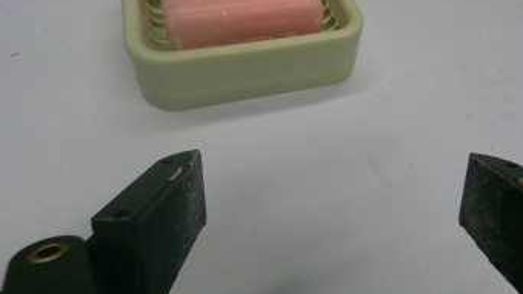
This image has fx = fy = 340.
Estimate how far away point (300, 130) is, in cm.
17.7
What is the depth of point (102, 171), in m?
0.153
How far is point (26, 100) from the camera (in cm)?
16.9
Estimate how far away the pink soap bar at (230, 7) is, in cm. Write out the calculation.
Actual size ~ 7.6 cm
Endpoints: (162, 7), (322, 7)
Apparent size = 322 - 162 = 160 px
Distance = focal length * actual size / apparent size = 340 * 7.6 / 160 = 16.1 cm
